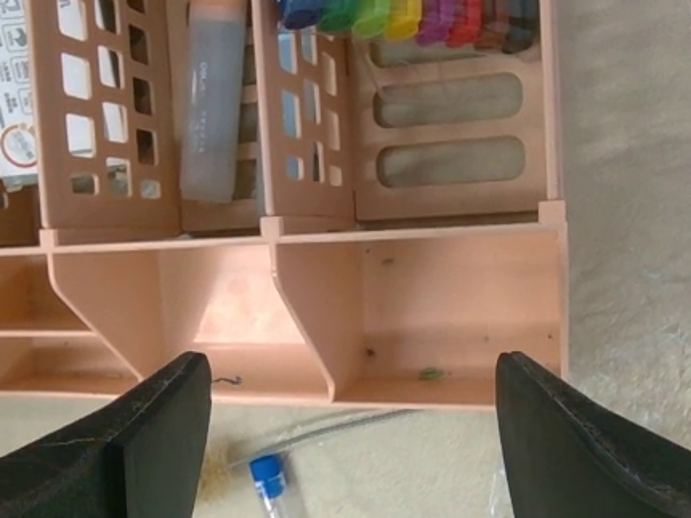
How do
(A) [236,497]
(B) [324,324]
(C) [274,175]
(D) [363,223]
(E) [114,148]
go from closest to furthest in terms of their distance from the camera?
(C) [274,175], (B) [324,324], (E) [114,148], (D) [363,223], (A) [236,497]

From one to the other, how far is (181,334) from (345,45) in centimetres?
13.4

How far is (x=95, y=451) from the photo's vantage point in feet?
0.296

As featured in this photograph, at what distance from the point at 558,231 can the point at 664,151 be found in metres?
0.099

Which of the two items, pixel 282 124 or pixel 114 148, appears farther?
pixel 114 148

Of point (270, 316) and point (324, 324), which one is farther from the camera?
point (270, 316)

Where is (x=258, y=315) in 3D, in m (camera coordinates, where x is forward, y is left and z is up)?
(0.278, 0.034, -0.023)

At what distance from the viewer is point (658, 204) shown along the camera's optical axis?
0.255 m

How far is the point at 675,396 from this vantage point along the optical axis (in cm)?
25.6

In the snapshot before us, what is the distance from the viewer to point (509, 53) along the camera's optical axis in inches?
10.23

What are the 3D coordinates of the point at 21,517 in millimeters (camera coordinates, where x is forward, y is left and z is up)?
(66, 31, -25)

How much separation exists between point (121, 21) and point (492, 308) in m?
0.182

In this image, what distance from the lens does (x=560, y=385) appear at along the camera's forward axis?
0.118 meters

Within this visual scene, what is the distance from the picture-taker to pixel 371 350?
0.945ft

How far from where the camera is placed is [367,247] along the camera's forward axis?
0.287m

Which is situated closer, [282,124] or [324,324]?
[282,124]

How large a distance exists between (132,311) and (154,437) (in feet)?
0.559

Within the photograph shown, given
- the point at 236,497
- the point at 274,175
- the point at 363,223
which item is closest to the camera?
the point at 274,175

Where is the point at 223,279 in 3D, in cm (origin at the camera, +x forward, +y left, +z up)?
(28.1, 4.9, -0.9)

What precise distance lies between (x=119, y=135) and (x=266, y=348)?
10.1 centimetres

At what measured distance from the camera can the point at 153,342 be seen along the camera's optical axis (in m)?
0.282

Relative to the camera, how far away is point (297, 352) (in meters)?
0.272

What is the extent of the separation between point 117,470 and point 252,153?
0.216m
